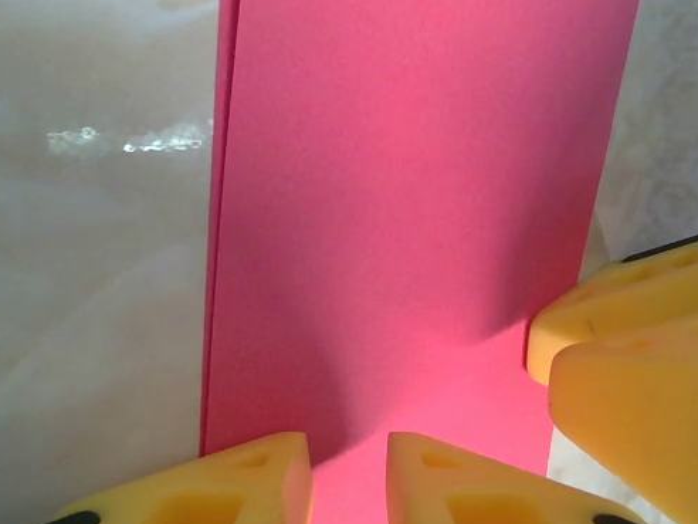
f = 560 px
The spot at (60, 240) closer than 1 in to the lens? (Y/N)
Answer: N
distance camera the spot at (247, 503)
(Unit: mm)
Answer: 67 mm
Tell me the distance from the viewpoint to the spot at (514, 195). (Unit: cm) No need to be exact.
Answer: 11 cm
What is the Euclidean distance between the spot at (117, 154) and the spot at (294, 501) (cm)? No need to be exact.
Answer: 5 cm
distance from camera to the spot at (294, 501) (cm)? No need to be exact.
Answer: 8 cm
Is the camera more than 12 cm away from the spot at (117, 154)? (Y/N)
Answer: N
